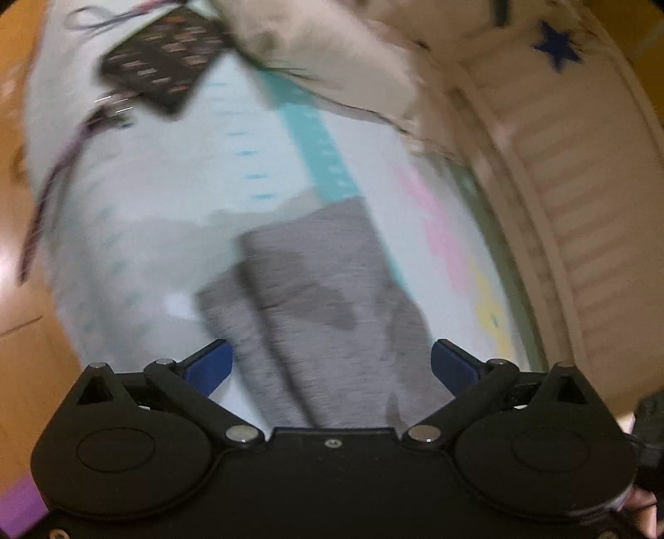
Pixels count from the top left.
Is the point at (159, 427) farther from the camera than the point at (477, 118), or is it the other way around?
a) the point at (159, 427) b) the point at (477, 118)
b
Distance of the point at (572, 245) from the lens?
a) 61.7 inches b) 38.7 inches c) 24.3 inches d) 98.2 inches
b
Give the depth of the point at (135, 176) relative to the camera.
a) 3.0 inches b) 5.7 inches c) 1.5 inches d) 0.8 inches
b
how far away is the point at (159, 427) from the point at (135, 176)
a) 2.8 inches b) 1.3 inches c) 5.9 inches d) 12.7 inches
c
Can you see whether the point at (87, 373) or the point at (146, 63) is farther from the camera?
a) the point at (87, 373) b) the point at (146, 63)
b
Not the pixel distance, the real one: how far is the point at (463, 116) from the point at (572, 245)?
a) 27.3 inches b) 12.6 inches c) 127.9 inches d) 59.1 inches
a
